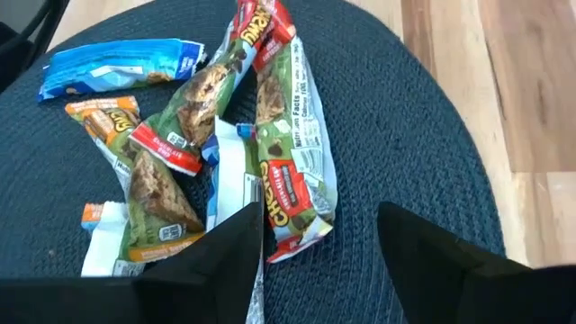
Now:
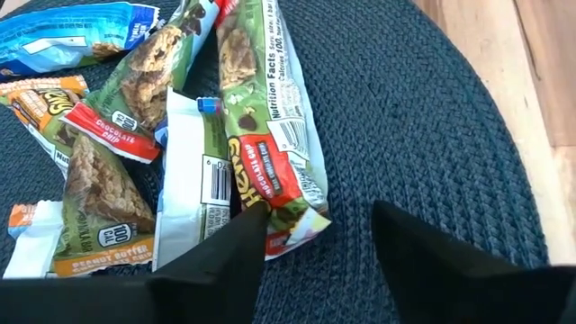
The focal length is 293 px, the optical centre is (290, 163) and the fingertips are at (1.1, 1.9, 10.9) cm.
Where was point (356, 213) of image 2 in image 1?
[363, 224]
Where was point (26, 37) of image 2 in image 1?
[93, 64]
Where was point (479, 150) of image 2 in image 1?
[460, 180]
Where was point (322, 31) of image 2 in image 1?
[340, 73]
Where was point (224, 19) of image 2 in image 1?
[263, 66]
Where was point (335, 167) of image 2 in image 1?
[347, 187]
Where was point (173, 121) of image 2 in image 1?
[222, 144]
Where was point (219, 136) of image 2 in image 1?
[255, 158]
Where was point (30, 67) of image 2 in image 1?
[91, 87]
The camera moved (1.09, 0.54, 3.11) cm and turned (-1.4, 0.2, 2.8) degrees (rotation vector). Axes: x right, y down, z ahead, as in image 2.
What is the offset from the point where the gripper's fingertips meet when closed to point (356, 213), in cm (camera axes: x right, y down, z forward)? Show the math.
Same point in image 1: (363, 224)
Lens distortion: small
With the camera's turn undone = (363, 224) rotated by (1.4, -0.2, -2.8) degrees = (364, 213)
Shift in x = 364 - 356 = 8 px, too small to triangulate
Estimated depth ~ 11.2 cm
Right of the camera = (x - centre x) * depth / focal length = (356 - 290) * 11.2 / 293 = 2.5 cm
Down from the camera = (y - centre y) * depth / focal length = (213 - 163) * 11.2 / 293 = 1.9 cm
Offset = (right, down, depth) - fingertips = (2.5, 1.9, 11.2) - (1.1, 1.9, 10.9) = (1.4, 0.0, 0.3) cm
Would closing now pinch that exact spot? yes
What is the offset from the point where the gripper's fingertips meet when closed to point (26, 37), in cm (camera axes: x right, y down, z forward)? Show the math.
Same point in image 1: (93, 64)
Lens distortion: small
With the camera's turn undone = (93, 64) rotated by (1.4, -0.2, -2.8) degrees = (85, 66)
Shift in x = 85 - 26 = 59 px
Pixels from centre = 85 - 290 = -205 px
Depth = (focal length * move right - pixels from centre * move ahead) / shift = (293 * 1.09 - (-205) * 3.11) / 59 = (319.37 - (-637.55)) / 59 = 956.92 / 59 = 16.2 cm
Right of the camera ~ -14.8 cm
Down from the camera ~ -7.1 cm
Offset = (right, down, depth) - fingertips = (-14.8, -7.1, 16.2) - (1.1, 1.9, 10.9) = (-15.9, -9.0, 5.3) cm
Would closing now pinch that exact spot? no
